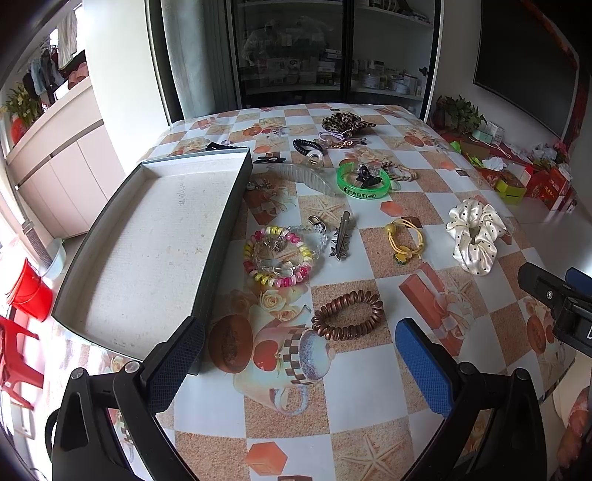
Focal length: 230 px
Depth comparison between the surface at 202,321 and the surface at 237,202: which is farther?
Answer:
surface at 237,202
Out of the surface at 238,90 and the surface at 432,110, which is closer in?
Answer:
surface at 238,90
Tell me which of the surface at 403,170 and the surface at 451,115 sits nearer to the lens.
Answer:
surface at 403,170
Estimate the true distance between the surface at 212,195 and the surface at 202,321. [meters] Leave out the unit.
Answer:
0.180
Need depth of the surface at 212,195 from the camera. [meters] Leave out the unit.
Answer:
0.285
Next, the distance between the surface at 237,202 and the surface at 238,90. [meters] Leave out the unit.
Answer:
0.830
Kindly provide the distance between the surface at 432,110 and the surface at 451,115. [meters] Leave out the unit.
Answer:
0.176
